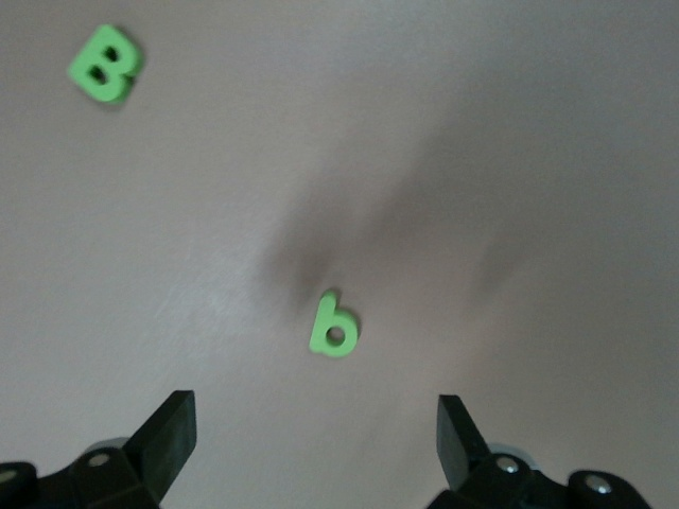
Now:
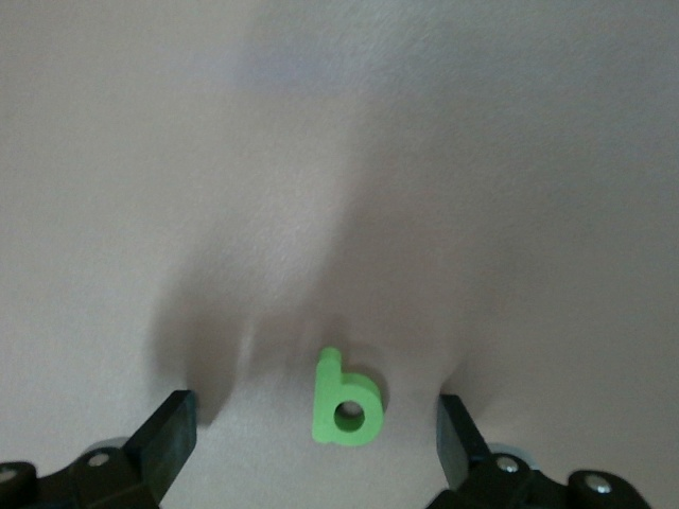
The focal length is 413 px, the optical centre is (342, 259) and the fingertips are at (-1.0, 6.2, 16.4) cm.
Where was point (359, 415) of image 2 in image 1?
[341, 338]
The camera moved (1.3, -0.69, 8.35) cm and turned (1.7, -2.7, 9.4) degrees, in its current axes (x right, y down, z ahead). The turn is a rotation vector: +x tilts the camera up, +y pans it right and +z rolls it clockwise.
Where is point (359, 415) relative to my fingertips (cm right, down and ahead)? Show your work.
Match in image 1: (341, 338)
Lens distortion: small
Without the rotation = (341, 338) rotated by (-1.7, 2.7, -9.4) degrees = (374, 348)
Parallax in y = 348 - 415 = -67 px
Pixels from centre = 348 - 259 = 89 px
Depth = (focal length · move down - pixels from centre · move ahead) / parallax = (413 · (-0.69) - 89 · 8.35) / (-67) = (-284.97 - 743.15) / (-67) = -1028.12 / (-67) = 15.3 cm
Right of the camera = (x - centre x) · depth / focal length = (359 - 342) · 15.3 / 413 = 0.6 cm
Down from the camera = (y - centre y) · depth / focal length = (415 - 259) · 15.3 / 413 = 5.8 cm
Offset = (right, down, depth) - fingertips = (0.6, 5.8, 15.3) - (-1.0, 6.2, 16.4) = (1.6, -0.4, -1.1) cm
Between the fingers? yes
